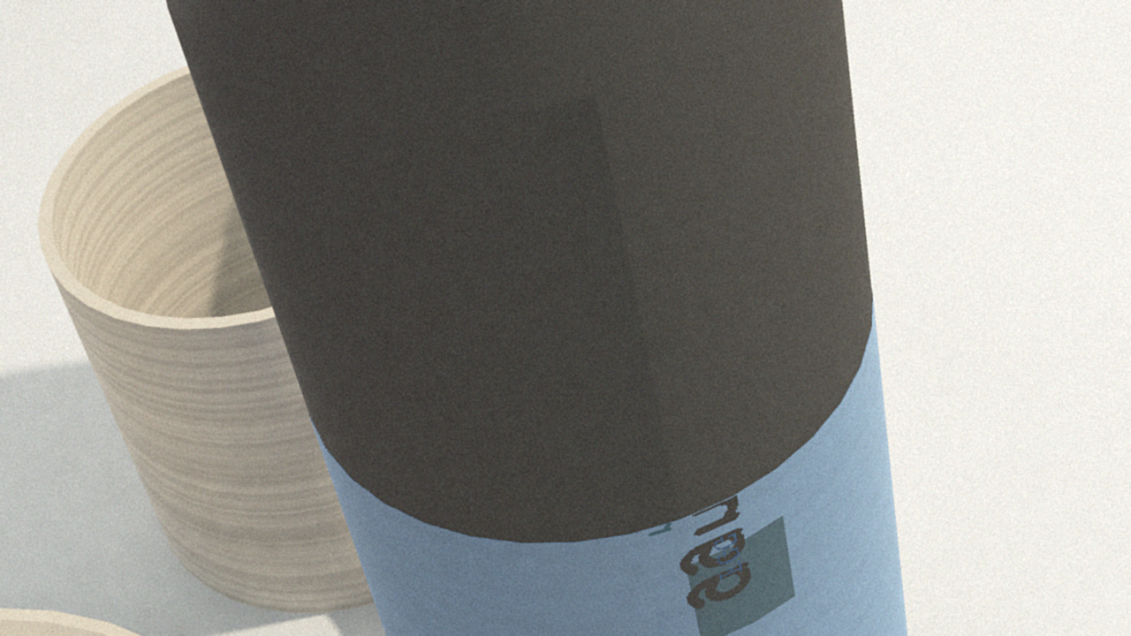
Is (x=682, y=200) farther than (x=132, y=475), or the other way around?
(x=132, y=475)

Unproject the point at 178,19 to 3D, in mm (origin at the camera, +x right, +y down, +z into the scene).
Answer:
(-49, -38, 300)

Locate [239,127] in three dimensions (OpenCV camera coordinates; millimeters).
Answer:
(-41, -24, 298)

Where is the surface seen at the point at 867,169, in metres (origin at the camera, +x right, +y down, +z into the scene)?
(0.078, -0.038, 0.609)

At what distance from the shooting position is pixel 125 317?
47.6cm

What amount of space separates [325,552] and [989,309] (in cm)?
17.0

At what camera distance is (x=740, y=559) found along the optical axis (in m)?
0.341

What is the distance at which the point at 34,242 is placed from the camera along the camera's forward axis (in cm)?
64.3

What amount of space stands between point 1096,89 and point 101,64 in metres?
0.287

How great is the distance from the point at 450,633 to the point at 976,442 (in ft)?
0.695

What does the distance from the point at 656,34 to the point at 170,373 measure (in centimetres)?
22.9

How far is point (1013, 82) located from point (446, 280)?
0.357 meters

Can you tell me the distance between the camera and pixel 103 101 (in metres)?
0.683

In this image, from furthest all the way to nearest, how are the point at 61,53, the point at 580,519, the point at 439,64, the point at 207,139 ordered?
the point at 61,53 → the point at 207,139 → the point at 580,519 → the point at 439,64

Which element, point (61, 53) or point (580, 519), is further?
point (61, 53)

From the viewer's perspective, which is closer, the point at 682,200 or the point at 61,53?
the point at 682,200

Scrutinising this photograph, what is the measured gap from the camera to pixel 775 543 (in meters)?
0.343

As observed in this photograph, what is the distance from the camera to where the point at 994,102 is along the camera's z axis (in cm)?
61.9

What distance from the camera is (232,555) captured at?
0.524 meters

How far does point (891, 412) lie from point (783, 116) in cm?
25.8

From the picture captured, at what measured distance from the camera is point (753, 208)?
0.302 meters

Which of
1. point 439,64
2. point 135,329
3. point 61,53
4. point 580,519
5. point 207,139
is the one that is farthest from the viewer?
point 61,53

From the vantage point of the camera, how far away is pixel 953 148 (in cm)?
60.9
